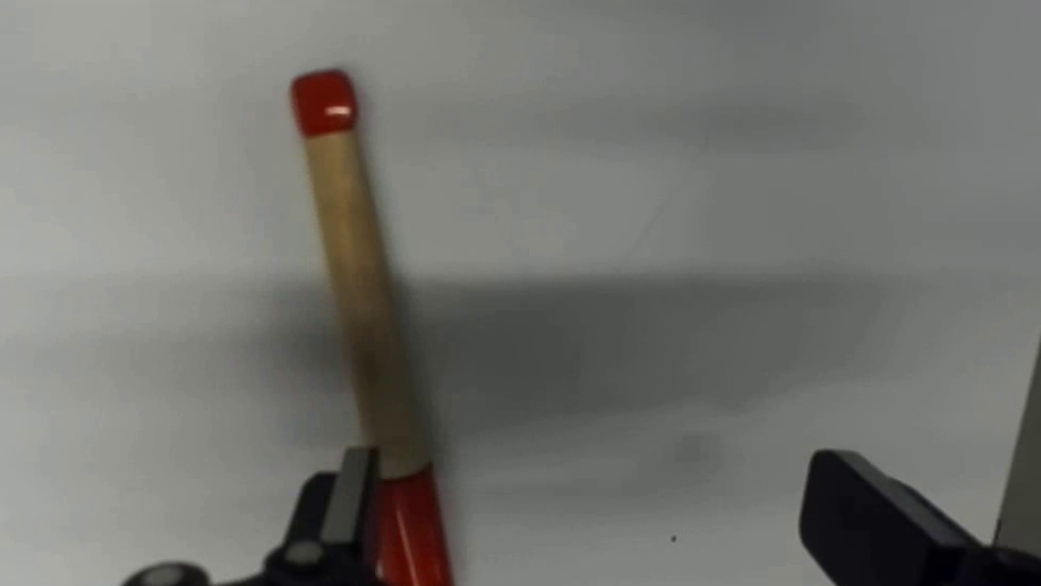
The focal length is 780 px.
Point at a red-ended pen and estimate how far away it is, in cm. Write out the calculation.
Pixel: (413, 546)
Edges: (343, 341), (400, 330)
Size in pixels = √((400 − 343)² + (341 − 330)²) = 58 px
Real size ≈ 1.3 cm
Distance from the camera = focal length × real size ÷ size in pixels = 780 × 1.3 ÷ 58 = 17.5 cm
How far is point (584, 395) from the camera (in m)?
0.192
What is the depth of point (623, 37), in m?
0.170
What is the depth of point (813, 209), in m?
0.191
